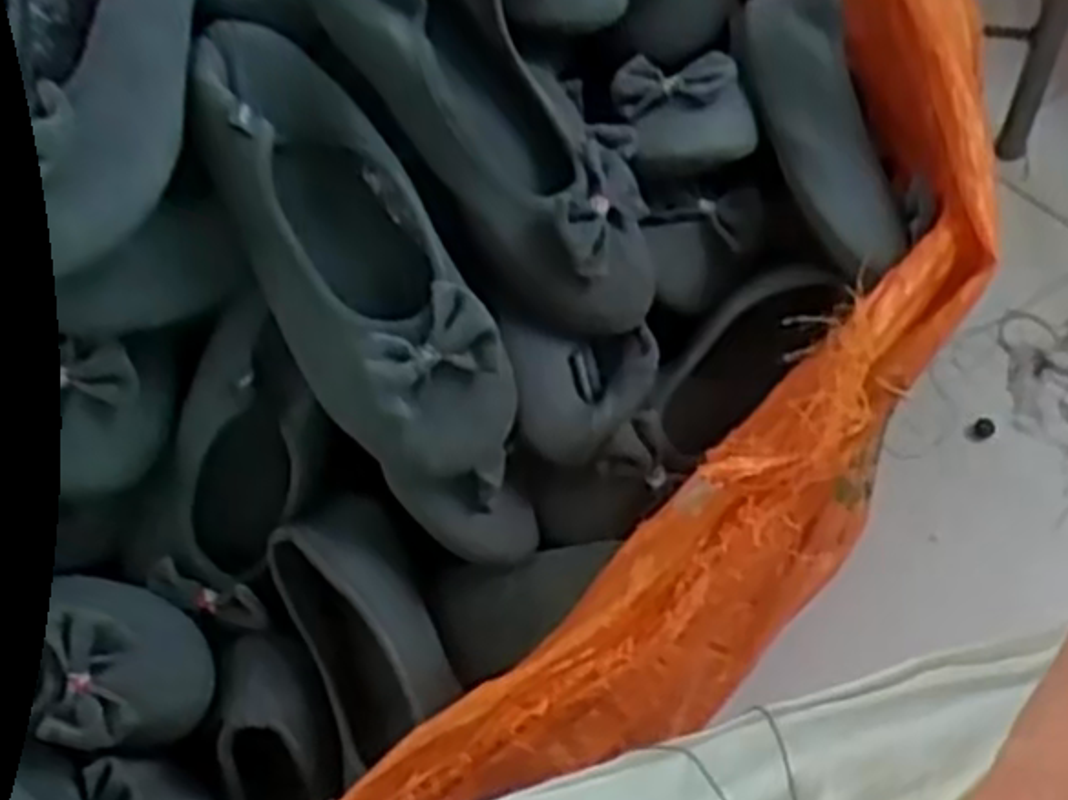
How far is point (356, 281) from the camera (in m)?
0.57
